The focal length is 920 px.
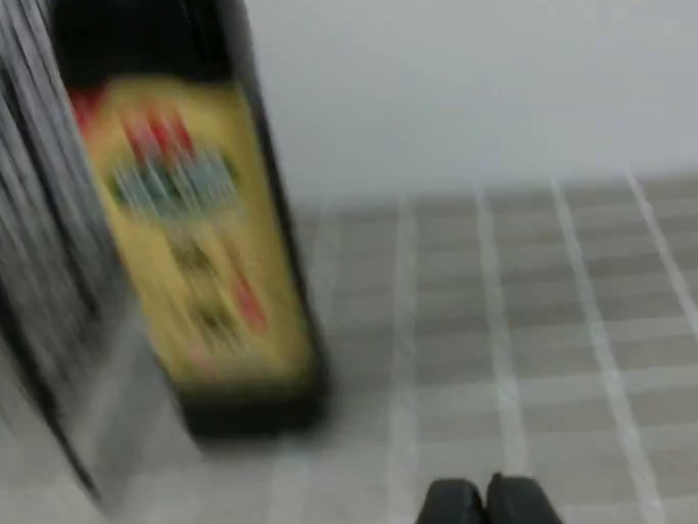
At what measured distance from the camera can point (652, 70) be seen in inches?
22.00

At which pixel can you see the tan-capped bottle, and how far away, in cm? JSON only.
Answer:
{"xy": [197, 250], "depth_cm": 36.9}

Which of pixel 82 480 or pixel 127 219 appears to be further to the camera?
pixel 82 480

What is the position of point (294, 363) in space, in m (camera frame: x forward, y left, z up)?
(0.405, 0.023, -0.044)

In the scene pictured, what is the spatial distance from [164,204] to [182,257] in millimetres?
24

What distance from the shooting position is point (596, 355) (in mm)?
444

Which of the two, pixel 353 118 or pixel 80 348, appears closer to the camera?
pixel 80 348

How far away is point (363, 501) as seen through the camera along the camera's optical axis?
38.8 cm

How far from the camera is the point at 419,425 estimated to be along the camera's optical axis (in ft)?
1.386

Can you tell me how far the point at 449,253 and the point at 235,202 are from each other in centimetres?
22.5

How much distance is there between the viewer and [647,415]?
1.312 ft

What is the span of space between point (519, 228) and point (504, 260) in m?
0.039

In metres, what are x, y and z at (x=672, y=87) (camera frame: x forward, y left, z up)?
(0.563, -0.200, 0.108)

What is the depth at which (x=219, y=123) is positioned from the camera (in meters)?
0.340

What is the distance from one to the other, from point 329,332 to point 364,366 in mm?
40

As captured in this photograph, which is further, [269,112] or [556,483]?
[269,112]

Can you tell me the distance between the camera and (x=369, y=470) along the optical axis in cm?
40.4

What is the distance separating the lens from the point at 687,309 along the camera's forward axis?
1.528 ft
